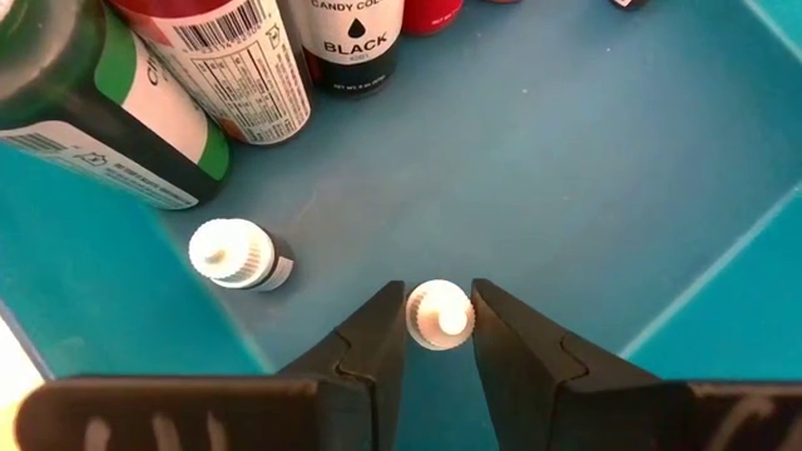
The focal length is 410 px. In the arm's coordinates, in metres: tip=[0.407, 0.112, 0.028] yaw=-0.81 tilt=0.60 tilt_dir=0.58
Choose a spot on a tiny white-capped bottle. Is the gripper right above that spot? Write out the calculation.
Tiny white-capped bottle: at (440, 315)
Where the gripper would land: (441, 299)
Error right in the picture ≈ -0.003 m
Error up in the picture ≈ -0.004 m
Picture right, in the arm's axes = (cos(yaw), sin(yaw)) = (cos(-0.81), sin(-0.81)) = (0.689, -0.724)
Picture up, in the arm's axes = (-sin(yaw), cos(yaw)) = (0.724, 0.689)
Move = error right * picture right + error up * picture up = -0.003 * (0.689, -0.724) + (-0.004) * (0.724, 0.689) = (-0.005, -0.001) m
Target = tip + move = (0.407, 0.112) + (-0.005, -0.001) = (0.402, 0.111) m
Distance to move = sqrt((-0.005)^2 + (-0.001)^2) = 0.005 m
Lined up (within 0.02 m)? 0.005 < 0.02, so yes
